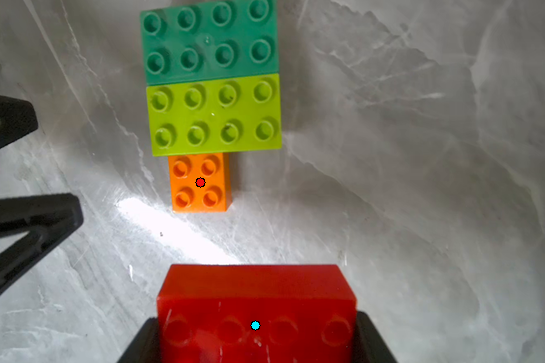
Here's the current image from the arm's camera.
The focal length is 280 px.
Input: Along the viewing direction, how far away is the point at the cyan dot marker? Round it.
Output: 9 centimetres
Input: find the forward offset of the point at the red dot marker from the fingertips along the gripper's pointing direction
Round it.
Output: 8 centimetres
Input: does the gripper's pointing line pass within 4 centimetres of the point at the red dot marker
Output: yes
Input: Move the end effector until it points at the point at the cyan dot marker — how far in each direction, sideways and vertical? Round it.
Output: right: 1 centimetre and up: 1 centimetre
